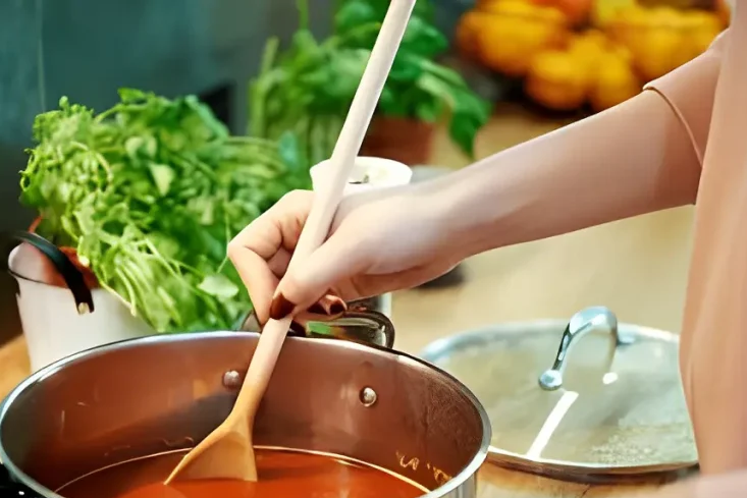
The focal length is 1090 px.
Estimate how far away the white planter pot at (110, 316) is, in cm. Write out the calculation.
Edges: (29, 372), (154, 331)
Physical size ≈ 11.7 cm
Apparent size = √((154 - 29)² + (372 - 331)²) = 132 px
Distance from the camera = focal length × physical size / apparent size = 1090 × 11.7 / 132 = 96.6 cm
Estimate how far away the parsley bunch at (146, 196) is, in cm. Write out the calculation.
Edges: (21, 174), (247, 302)
Physical size ≈ 23.9 cm
Apparent size = √((247 - 21)² + (302 - 174)²) = 260 px
Distance from the camera = focal length × physical size / apparent size = 1090 × 23.9 / 260 = 100.2 cm
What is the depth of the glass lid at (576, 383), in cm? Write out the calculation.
Edges: (423, 359), (678, 359)
Physical size ≈ 23.8 cm
Apparent size = 678 - 423 = 255 px
Distance from the camera = focal length × physical size / apparent size = 1090 × 23.8 / 255 = 101.7 cm
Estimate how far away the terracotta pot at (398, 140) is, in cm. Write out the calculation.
Edges: (367, 132), (432, 147)
Physical size ≈ 8.6 cm
Apparent size = √((432 - 367)² + (147 - 132)²) = 67 px
Distance from the camera = focal length × physical size / apparent size = 1090 × 8.6 / 67 = 139.9 cm
